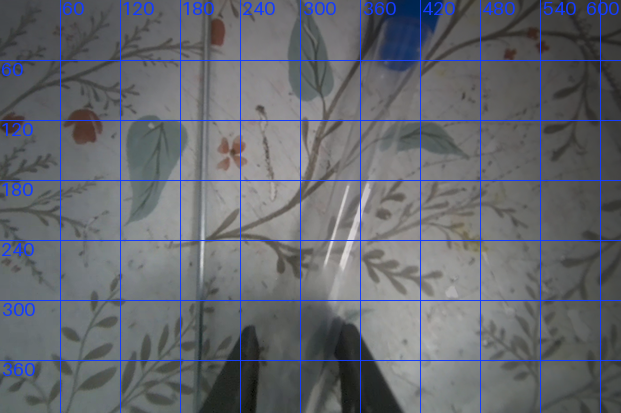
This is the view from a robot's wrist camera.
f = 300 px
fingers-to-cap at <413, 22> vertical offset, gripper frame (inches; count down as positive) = -3.3
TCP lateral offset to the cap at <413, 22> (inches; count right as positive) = +1.4
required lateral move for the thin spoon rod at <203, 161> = left
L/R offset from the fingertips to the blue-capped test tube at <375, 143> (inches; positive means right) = +1.0
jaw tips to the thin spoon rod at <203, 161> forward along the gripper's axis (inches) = 1.1
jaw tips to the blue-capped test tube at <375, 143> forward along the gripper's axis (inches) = 1.2
